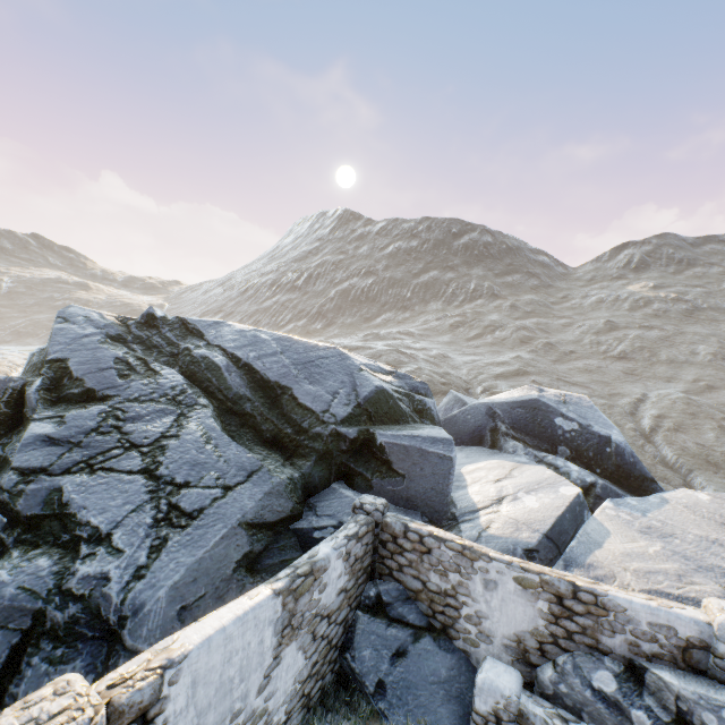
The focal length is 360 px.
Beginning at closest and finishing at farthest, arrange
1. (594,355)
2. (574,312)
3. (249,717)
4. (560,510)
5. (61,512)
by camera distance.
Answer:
(249,717), (61,512), (560,510), (594,355), (574,312)

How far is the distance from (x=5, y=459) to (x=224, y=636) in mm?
10950

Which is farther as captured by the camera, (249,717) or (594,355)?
(594,355)

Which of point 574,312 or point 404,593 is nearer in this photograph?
point 404,593

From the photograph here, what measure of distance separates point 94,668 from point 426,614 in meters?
6.08

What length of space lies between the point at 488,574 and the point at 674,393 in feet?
128

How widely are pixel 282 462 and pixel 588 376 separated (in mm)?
41533

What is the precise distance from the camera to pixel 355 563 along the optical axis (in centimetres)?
748

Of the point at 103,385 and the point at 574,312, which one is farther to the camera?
the point at 574,312

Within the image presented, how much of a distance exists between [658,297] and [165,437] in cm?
7986

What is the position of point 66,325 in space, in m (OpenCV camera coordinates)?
(-10.01, -1.24, 12.25)

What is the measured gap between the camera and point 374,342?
159 ft

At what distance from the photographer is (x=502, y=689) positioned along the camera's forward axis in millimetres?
6246

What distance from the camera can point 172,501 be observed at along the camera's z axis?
7.80 metres

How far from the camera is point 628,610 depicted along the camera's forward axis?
6.12 meters

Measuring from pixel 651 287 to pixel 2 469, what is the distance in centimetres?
9055

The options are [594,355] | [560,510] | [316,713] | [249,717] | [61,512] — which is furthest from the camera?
[594,355]

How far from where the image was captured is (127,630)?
20.3 feet

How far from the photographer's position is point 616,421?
2986 centimetres

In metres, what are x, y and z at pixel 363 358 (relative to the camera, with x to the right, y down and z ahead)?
(0.02, -0.16, 14.55)

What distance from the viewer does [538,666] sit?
22.0 feet

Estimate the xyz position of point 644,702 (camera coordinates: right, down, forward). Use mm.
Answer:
(4365, 5279, 5621)

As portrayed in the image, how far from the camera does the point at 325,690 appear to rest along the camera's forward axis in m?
7.00
